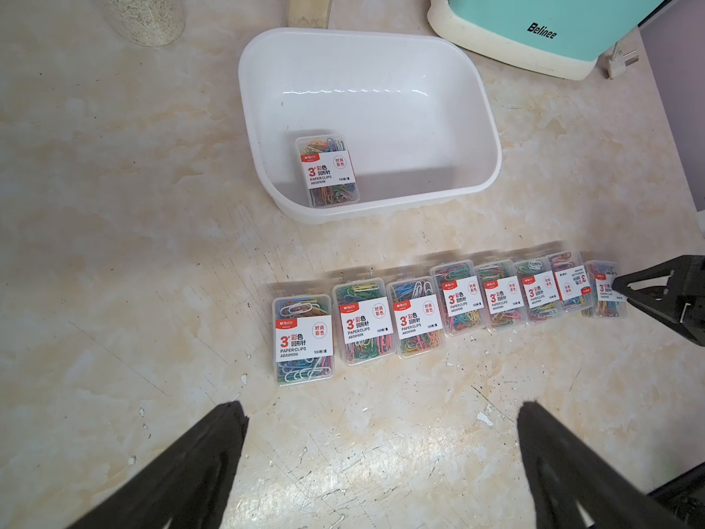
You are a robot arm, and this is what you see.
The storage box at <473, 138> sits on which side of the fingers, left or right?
Right

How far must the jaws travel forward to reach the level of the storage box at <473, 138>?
29.0cm

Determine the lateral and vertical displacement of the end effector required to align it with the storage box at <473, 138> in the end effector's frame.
11.3cm to the right, 4.8cm up

